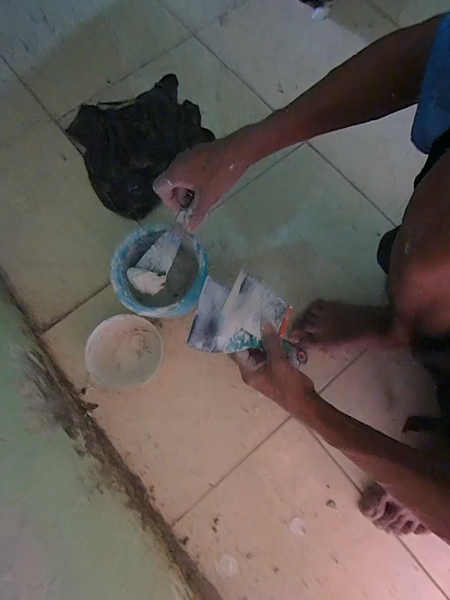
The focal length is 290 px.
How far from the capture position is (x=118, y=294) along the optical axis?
0.430m

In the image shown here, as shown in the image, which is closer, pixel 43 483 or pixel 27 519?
pixel 27 519

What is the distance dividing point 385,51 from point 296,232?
1.015 feet

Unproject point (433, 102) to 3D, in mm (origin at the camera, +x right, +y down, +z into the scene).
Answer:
(192, -182, 266)

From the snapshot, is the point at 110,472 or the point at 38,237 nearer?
the point at 110,472

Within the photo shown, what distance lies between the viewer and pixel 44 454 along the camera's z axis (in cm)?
35.1

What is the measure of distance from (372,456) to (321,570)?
28.8 cm

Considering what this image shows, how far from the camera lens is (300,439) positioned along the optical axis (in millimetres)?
491

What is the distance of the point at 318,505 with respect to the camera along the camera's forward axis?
1.551 ft

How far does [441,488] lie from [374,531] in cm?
26.2

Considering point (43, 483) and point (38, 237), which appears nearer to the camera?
point (43, 483)

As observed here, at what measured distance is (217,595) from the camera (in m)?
0.442

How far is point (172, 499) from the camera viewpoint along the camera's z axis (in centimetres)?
47.2

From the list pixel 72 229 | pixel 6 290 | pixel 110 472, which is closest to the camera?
pixel 110 472

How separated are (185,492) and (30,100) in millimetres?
878

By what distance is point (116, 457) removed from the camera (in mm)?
479

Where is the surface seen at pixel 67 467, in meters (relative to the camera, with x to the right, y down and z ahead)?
(-0.203, 0.216, 0.373)

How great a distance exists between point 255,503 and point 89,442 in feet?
0.926

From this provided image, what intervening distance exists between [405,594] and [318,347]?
1.290 ft

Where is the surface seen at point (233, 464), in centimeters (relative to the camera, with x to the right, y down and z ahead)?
(1.4, 27.4, 48.4)

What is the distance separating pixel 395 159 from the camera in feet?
1.883

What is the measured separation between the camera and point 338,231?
58.6 centimetres

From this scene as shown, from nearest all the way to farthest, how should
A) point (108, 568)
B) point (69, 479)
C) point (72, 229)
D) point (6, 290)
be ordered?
1. point (108, 568)
2. point (69, 479)
3. point (6, 290)
4. point (72, 229)
